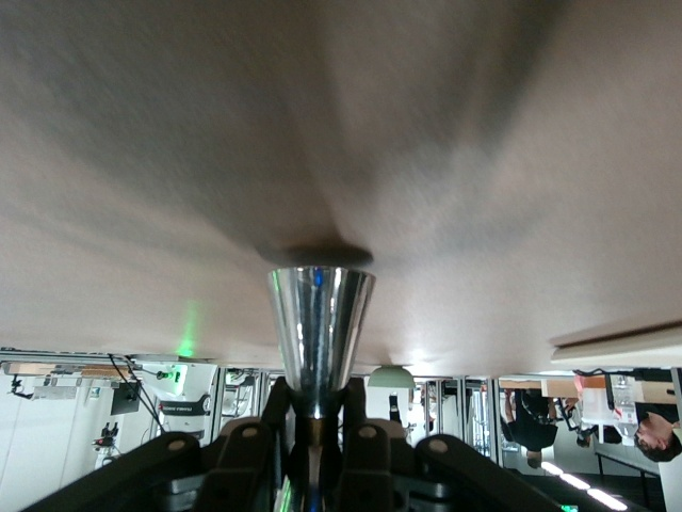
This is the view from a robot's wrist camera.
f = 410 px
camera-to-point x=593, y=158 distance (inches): 3
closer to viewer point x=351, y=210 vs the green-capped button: not found
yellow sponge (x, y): no yellow sponge visible
